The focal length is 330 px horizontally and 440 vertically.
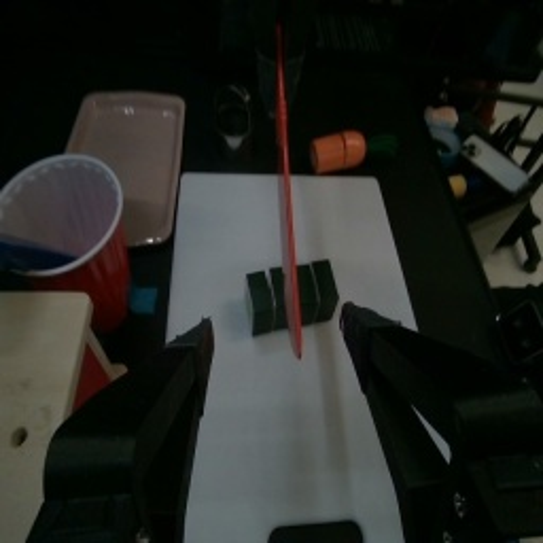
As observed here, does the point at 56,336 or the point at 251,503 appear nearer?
the point at 56,336

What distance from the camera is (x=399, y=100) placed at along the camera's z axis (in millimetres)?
584

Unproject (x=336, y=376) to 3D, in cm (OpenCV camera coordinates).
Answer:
(6.5, 8.0, 33.7)

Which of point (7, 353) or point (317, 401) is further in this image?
point (317, 401)

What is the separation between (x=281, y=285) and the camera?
1.096ft

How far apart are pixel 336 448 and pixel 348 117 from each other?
16.05 inches

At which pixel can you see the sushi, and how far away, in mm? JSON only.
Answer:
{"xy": [308, 293], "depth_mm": 336}

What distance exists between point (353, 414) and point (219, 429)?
13.0 cm

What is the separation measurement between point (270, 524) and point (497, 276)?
4.559 ft

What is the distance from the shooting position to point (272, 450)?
0.300 meters

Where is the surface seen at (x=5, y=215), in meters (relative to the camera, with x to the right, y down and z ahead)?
(-0.229, -0.037, 0.276)

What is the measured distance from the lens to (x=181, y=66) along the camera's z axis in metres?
0.578

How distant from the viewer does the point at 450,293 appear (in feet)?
1.309

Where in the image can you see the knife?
(289, 194)

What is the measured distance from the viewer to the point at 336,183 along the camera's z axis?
46.9 cm

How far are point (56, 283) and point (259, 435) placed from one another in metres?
0.198

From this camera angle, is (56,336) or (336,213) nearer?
(56,336)

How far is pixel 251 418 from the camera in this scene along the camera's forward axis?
0.312 m

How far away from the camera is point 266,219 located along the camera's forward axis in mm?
427
